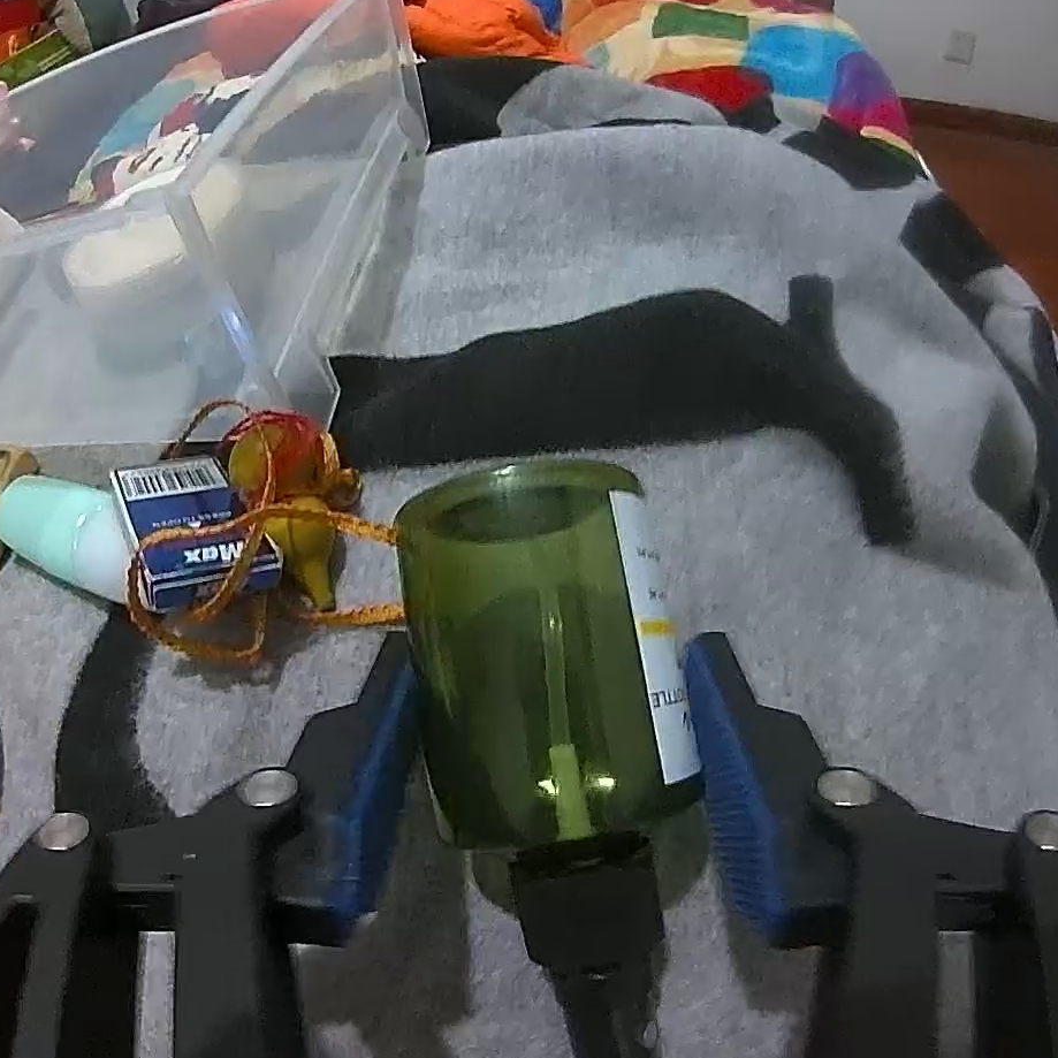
Could you tell me the width of the green jar at (533, 583)?
[A] 3.7 centimetres
[B] 6.4 centimetres
Answer: A
Estimate the distance between the camera and the blue box at (168, 494).
[A] 13.8 centimetres
[B] 3.3 centimetres
[C] 6.8 centimetres
Answer: A
Give an estimate of the distance between the blue box at (168, 494) and the blanket at (897, 562).
[A] 15.6 centimetres
[B] 30.0 centimetres
[C] 57.8 centimetres
Answer: A
